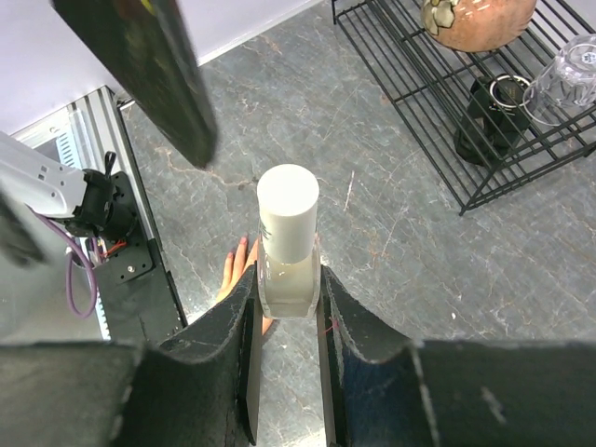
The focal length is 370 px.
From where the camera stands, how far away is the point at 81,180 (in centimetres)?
48.1

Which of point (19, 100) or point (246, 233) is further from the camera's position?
point (19, 100)

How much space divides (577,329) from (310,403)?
35.5cm

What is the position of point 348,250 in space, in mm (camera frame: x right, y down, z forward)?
(77, 39, 540)

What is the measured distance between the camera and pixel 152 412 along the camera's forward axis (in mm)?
39

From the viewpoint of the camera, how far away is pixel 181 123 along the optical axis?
3.33 inches

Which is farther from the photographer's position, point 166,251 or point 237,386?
point 166,251

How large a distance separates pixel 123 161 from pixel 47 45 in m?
0.230

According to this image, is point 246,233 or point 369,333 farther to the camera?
point 246,233

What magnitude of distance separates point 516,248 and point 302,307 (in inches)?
18.86

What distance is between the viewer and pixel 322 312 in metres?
0.129

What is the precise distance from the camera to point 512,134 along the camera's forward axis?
45.8cm

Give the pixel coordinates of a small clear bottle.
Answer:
(287, 265)

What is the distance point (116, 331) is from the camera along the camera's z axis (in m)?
0.570

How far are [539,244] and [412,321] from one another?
204 millimetres

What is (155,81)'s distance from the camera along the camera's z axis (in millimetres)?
82

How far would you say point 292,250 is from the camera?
0.346ft

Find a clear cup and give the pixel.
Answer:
[573,70]

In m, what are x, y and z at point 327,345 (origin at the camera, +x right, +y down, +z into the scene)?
(0.010, 0.041, 0.123)
